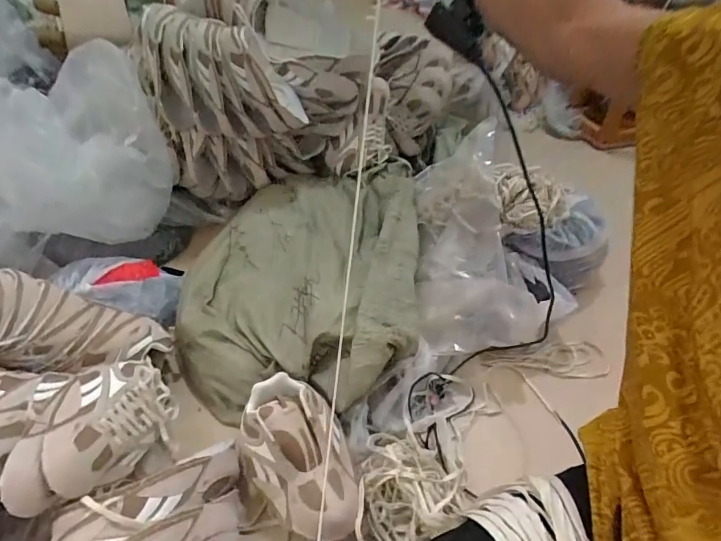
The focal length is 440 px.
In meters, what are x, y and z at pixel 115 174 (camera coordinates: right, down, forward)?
(-0.497, -0.195, 0.896)

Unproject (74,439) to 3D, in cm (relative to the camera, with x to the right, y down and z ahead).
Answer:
(-37.5, 22.2, 58.0)

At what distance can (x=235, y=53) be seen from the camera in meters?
0.872

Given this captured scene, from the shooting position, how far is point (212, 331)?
32.08 inches

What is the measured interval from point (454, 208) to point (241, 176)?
0.509 m

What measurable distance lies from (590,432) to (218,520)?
0.481 meters

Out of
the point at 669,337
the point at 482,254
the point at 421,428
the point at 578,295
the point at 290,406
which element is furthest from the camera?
the point at 578,295

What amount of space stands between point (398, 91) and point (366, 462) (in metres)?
0.984

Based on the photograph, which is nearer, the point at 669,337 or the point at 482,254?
the point at 669,337

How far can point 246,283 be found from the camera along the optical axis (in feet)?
2.830

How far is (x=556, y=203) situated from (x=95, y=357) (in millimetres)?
906

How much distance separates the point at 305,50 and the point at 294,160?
0.818 feet

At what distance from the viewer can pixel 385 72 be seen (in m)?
1.368

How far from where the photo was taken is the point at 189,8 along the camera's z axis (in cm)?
94.9

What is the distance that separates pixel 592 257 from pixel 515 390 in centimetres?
35.6

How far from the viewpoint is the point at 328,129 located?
1.040 metres

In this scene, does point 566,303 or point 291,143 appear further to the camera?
point 291,143

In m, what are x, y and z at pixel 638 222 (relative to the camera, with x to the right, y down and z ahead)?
(0.176, -0.030, 0.280)

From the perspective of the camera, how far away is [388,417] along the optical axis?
29.09 inches

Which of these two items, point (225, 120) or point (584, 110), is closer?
point (225, 120)

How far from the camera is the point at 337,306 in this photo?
796 millimetres

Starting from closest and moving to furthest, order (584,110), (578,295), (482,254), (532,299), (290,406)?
(290,406), (532,299), (482,254), (578,295), (584,110)

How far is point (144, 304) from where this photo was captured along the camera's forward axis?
86.9cm
